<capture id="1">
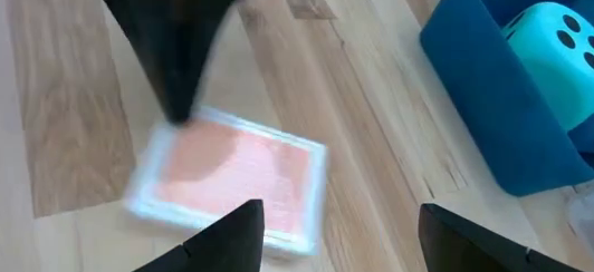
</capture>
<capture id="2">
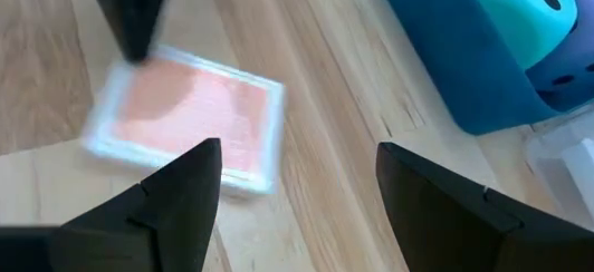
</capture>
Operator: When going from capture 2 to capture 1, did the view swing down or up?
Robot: up
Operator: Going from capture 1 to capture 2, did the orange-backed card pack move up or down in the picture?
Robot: up
